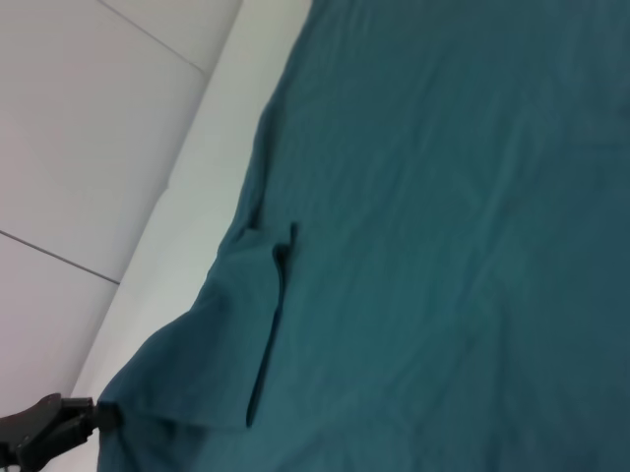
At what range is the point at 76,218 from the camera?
34.44 inches

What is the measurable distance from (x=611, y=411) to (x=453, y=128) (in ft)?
0.698

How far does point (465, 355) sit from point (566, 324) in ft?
0.179

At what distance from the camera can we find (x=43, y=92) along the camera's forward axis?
0.855 m

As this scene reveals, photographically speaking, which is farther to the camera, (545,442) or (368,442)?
(368,442)

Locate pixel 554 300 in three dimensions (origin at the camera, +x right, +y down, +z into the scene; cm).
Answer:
(10.4, 2.7, 26.7)

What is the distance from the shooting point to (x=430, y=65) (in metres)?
0.449

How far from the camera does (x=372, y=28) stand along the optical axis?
1.841 feet

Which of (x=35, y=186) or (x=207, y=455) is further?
(x=35, y=186)

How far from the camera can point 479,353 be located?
11.32 inches

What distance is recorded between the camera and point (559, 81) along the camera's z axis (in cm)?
33.0

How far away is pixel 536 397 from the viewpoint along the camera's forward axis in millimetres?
255

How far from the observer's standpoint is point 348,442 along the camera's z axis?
332 millimetres

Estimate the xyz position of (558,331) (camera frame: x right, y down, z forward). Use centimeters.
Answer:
(10.2, 4.0, 25.9)

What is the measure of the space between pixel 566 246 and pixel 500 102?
0.122m

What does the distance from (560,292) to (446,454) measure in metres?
0.091

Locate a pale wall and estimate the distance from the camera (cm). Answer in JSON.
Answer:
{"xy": [89, 127], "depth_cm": 89.3}

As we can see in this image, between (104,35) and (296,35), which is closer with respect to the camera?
(296,35)
